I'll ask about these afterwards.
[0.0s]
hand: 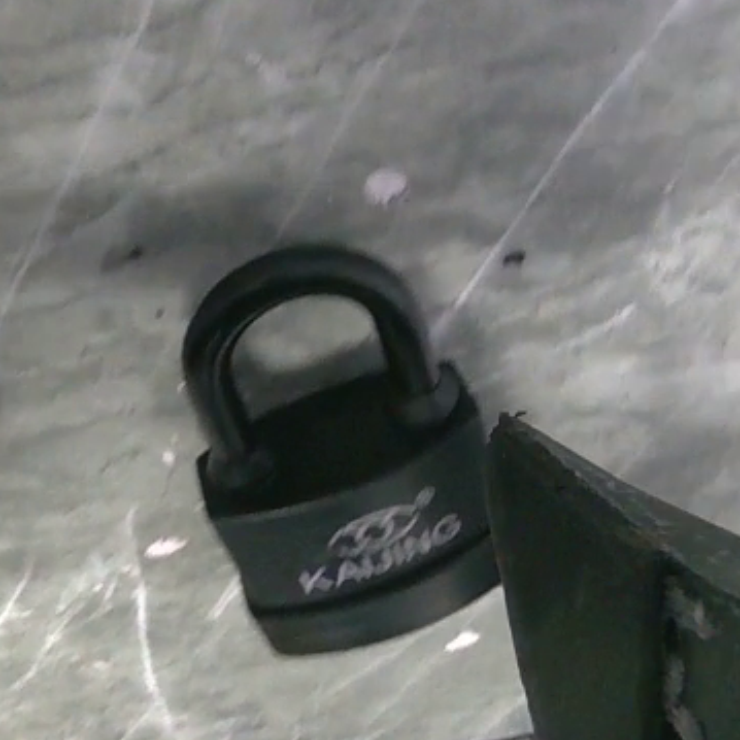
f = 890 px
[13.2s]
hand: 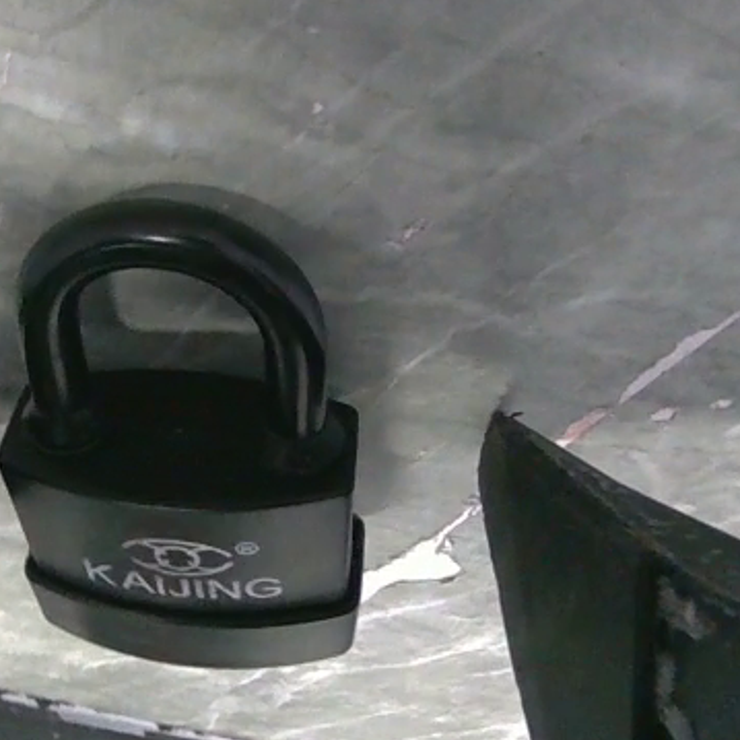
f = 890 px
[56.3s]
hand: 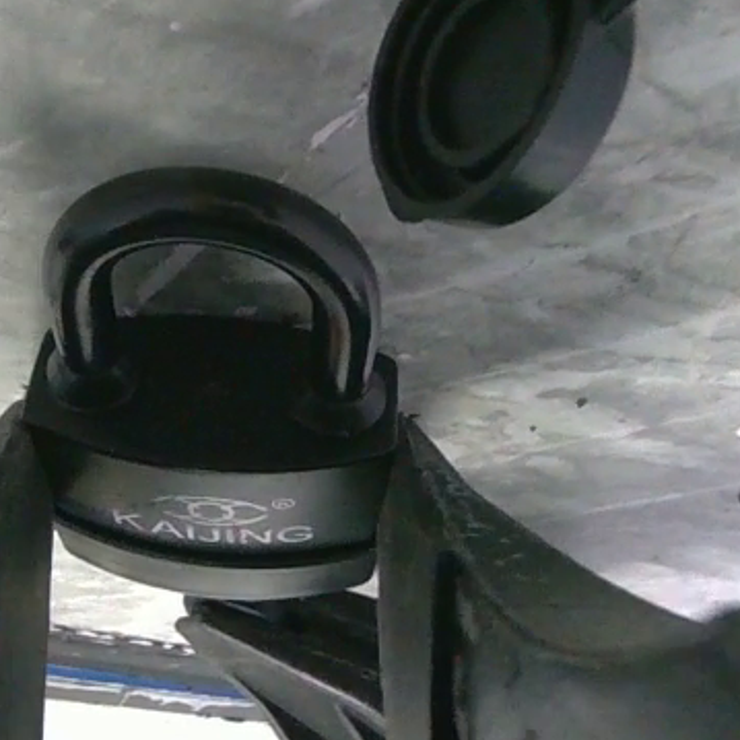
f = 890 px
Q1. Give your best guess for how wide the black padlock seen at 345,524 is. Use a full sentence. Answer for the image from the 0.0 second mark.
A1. The estimated width of the black padlock seen at 345,524 is 54 mm.

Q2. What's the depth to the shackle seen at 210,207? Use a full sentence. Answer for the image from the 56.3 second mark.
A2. The z-distance from the camera to the shackle seen at 210,207 is 103 mm.

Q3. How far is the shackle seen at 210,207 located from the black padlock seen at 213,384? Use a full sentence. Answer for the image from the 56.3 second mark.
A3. A straight line from the shackle seen at 210,207 to the black padlock seen at 213,384 would be 33 mm long.

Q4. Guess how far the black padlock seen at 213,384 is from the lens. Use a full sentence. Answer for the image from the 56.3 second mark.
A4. From the lens, the black padlock seen at 213,384 is about 127 mm away.

